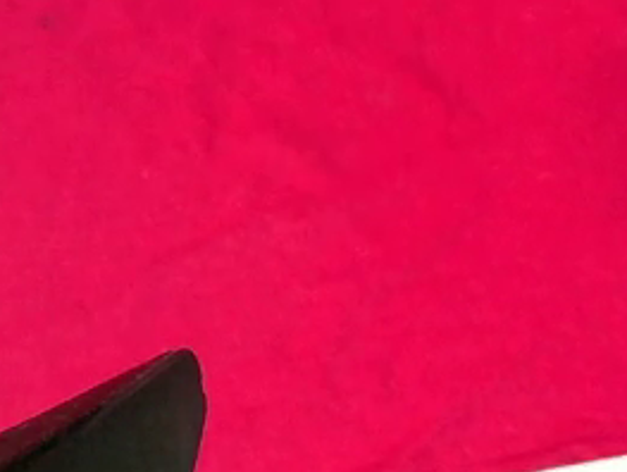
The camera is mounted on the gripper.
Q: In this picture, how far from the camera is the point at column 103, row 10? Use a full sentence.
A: The camera is separated from the point at column 103, row 10 by 0.306 metres.
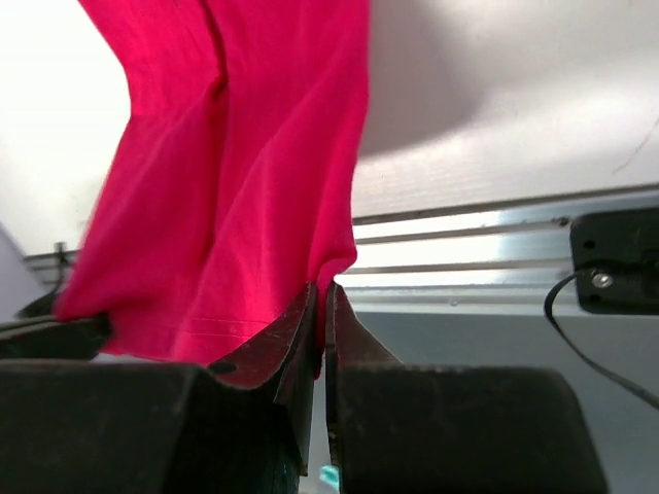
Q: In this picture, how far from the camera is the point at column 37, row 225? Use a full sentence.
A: The camera is separated from the point at column 37, row 225 by 0.582 metres.
